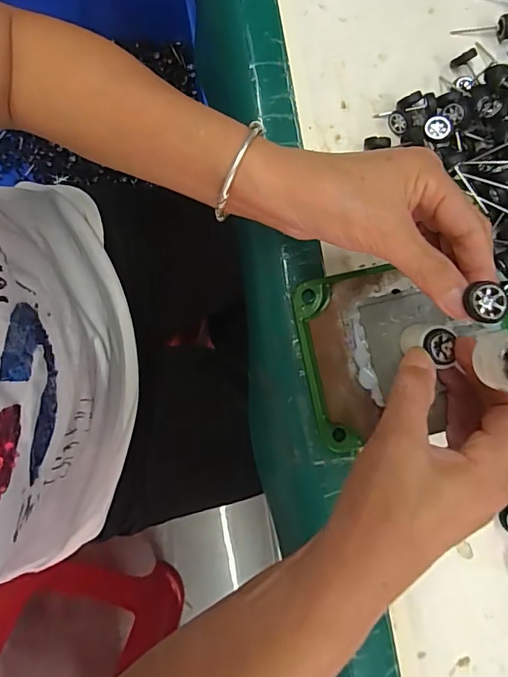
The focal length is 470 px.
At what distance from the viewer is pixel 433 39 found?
33.9cm

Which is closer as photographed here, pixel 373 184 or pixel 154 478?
pixel 373 184

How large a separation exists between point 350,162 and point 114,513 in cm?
47.4

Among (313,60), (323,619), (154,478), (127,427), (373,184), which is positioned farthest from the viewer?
(154,478)

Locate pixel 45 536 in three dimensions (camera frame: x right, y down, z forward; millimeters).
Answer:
(-165, 143, 426)

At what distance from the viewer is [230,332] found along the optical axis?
616 mm

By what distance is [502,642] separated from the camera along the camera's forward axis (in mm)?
375

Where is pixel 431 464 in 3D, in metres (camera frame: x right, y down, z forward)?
(0.087, 0.054, 0.251)

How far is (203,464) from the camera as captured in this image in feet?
1.963

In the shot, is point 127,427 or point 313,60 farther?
point 127,427

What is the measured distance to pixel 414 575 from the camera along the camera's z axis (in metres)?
0.258

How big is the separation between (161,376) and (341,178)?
1.398 feet

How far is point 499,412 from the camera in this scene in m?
0.258

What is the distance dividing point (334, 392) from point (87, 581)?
3.079ft

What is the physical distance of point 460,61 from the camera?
333 mm

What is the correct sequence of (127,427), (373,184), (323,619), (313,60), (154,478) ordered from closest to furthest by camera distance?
(373,184) → (323,619) → (313,60) → (127,427) → (154,478)

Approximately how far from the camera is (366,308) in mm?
317

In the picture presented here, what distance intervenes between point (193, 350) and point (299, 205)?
39.9 cm

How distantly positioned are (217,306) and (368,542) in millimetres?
387

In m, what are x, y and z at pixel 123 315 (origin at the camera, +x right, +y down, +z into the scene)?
(-0.125, -0.032, 0.458)

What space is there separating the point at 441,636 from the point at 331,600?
16.8cm

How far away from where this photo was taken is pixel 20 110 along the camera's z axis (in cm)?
27.0
